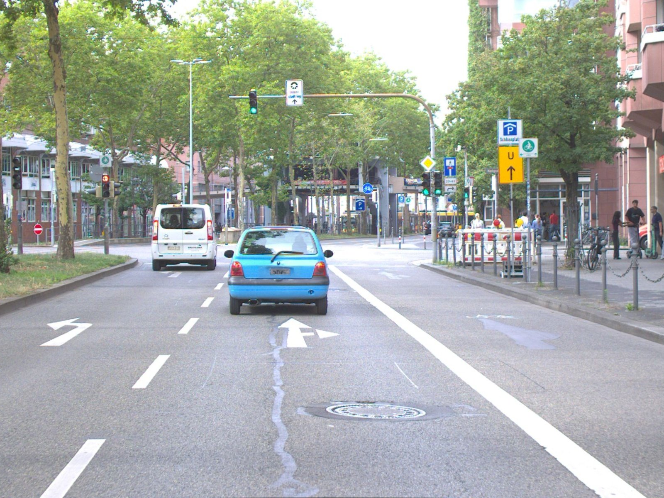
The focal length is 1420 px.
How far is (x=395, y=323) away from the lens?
19549mm

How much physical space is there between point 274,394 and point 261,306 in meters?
11.2

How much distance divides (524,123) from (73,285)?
11.7m

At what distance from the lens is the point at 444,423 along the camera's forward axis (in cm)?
1051

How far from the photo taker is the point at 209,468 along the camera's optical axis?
861 cm

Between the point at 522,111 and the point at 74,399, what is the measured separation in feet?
91.3

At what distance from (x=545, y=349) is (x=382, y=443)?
705cm

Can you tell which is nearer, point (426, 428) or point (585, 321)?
point (426, 428)

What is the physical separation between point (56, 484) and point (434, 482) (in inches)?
85.5

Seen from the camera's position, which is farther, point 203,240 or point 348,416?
point 203,240

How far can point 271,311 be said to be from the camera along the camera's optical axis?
22.1 m

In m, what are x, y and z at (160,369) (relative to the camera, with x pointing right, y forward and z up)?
(-1.66, 13.80, -1.16)

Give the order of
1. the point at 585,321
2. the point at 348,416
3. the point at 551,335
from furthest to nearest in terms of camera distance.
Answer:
the point at 585,321 → the point at 551,335 → the point at 348,416

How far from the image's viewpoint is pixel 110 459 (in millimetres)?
8770

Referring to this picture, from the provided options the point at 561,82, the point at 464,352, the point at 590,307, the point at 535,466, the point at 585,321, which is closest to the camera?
the point at 535,466

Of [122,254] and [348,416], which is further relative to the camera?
[122,254]

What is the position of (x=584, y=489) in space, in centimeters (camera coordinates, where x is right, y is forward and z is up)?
(143, 805, -135)

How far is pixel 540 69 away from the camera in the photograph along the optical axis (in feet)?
127

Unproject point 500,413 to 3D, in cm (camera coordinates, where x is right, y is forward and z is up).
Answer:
(131, 1102, -127)

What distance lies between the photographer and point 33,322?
19.4m

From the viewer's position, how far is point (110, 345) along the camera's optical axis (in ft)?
53.4

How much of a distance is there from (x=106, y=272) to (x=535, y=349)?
19.3 meters

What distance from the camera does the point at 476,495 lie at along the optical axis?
8.00 metres
